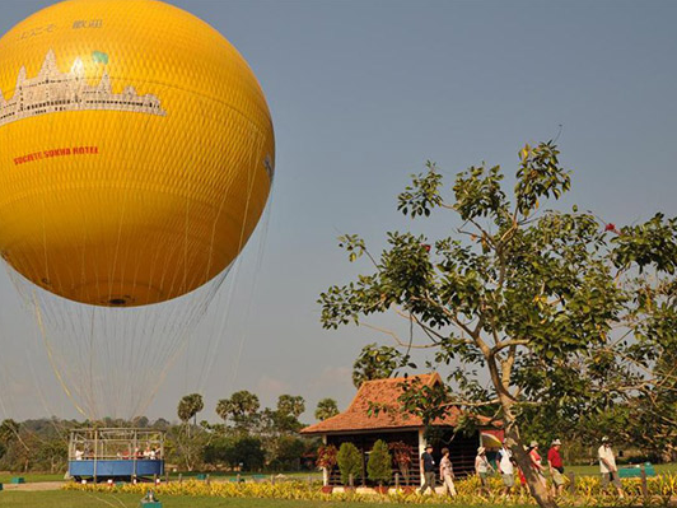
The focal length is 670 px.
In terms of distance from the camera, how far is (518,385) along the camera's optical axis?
9364 mm

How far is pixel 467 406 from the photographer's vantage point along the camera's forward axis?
9162 mm

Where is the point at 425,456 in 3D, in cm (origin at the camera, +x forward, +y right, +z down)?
(2262, 293, 683)

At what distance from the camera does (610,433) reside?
824cm

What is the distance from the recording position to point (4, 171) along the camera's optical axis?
1622 cm

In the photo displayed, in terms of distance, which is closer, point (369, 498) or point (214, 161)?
point (214, 161)

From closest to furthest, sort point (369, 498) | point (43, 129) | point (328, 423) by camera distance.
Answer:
point (43, 129), point (369, 498), point (328, 423)

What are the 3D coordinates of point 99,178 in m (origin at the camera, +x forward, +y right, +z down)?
(15.86, -5.73, -1.80)

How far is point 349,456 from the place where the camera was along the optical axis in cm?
2835

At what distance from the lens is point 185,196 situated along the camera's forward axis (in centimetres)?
1667

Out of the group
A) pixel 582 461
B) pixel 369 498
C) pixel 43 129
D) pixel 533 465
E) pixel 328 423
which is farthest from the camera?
pixel 582 461

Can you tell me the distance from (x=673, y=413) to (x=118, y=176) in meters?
12.8

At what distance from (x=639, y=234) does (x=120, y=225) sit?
12226 mm

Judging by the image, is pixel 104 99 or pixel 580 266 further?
pixel 104 99

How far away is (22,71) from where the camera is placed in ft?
52.3

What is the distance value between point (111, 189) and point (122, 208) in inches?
21.5

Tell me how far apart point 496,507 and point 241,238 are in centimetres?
1046

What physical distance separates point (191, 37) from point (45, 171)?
510cm

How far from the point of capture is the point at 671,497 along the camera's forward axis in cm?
1883

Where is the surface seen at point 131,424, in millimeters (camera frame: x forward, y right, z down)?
(29844, -9330, 7693)

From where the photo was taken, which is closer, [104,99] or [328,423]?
[104,99]

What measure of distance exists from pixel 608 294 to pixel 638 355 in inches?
71.7

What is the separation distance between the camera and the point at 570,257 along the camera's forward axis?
972cm
